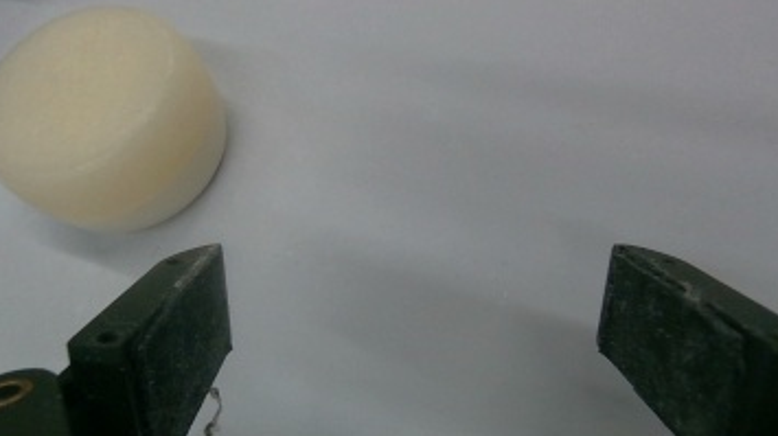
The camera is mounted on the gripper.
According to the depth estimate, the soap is 12.5 cm from the camera.
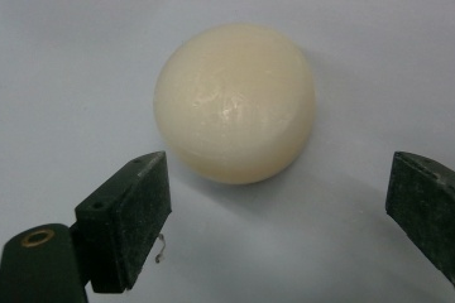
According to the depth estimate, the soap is 10.1 cm from the camera.
